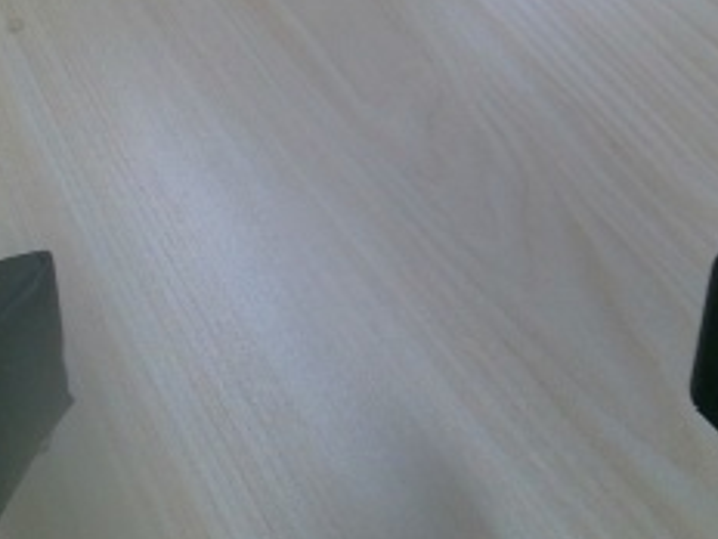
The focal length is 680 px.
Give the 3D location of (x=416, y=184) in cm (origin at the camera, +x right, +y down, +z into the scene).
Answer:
(1.6, -2.4, 19.1)

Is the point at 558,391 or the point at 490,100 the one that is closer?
the point at 558,391

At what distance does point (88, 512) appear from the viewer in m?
0.143

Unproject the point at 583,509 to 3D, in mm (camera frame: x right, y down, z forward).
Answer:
(50, 54, 158)

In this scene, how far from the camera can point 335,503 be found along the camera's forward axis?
15.1 centimetres

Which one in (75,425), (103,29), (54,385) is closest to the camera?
(54,385)

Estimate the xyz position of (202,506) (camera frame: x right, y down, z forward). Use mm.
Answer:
(-34, 51, 147)

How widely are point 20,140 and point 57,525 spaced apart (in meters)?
0.102

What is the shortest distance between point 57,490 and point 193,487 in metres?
0.029

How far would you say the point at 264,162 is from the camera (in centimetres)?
18.8

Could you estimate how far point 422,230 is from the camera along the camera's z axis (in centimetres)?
18.5

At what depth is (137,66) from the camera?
197 millimetres

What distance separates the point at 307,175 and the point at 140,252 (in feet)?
0.165

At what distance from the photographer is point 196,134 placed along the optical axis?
0.619ft

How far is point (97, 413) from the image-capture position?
0.152 meters

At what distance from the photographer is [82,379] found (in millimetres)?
155

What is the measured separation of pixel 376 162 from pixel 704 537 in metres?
0.121

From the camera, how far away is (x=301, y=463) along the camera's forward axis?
0.505 feet

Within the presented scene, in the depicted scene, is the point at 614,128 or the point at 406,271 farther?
the point at 614,128

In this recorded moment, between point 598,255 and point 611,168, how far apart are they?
0.031 metres

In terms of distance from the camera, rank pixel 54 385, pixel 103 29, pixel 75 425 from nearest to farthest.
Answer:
pixel 54 385 → pixel 75 425 → pixel 103 29

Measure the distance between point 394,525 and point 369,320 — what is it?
0.048 m

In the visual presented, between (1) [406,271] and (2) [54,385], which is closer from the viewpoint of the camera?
(2) [54,385]
